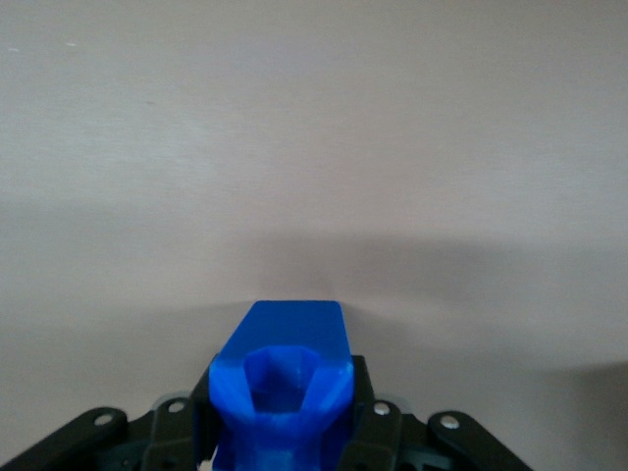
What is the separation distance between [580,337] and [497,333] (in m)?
0.046

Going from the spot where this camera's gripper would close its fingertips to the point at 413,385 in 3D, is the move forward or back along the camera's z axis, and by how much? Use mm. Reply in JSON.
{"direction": "forward", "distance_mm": 50}

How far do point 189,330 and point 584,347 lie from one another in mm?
215

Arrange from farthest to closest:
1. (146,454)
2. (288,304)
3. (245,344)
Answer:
1. (288,304)
2. (245,344)
3. (146,454)

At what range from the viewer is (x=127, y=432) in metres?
0.102

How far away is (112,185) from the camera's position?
195 millimetres

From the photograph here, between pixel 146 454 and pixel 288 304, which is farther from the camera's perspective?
pixel 288 304

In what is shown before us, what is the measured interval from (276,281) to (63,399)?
13.4 cm

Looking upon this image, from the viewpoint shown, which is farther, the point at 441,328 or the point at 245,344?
the point at 441,328

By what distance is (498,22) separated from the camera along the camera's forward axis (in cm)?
19.1

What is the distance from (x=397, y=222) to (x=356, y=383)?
9.6 centimetres

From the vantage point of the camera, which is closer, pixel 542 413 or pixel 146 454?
pixel 146 454

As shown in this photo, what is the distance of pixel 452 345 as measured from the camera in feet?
0.669

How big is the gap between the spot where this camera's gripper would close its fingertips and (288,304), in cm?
4.1

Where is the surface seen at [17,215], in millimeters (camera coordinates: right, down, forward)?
(-157, -11, 195)

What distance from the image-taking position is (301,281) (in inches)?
7.87

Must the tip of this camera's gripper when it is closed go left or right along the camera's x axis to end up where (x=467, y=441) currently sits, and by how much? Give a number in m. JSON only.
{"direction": "right", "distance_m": 0.047}

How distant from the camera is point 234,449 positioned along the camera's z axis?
11.2 cm

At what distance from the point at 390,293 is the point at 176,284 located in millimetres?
113

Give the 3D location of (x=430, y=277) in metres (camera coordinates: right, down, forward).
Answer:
(0.059, 0.022, 0.201)

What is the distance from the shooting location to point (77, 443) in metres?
0.089

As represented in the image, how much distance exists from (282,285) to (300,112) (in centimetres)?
9.0

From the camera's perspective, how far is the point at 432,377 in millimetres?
205

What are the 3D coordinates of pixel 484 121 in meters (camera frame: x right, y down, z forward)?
(0.086, -0.060, 0.195)

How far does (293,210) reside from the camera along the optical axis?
0.197 m

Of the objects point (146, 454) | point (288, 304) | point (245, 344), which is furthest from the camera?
point (288, 304)

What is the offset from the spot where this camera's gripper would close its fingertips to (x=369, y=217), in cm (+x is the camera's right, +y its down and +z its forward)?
(3.6, -6.3, 4.3)
